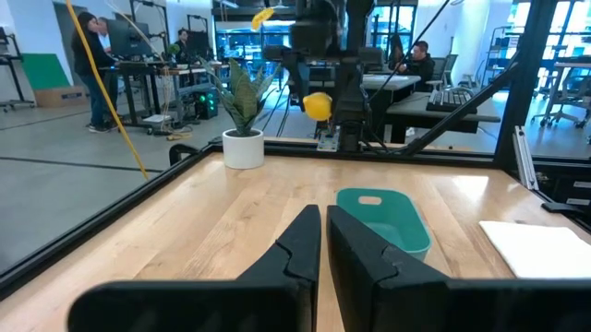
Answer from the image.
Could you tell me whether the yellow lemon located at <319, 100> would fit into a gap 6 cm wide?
yes

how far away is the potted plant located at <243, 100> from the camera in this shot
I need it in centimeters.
roughly 64 cm

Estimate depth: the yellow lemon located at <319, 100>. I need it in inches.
roughly 18 in

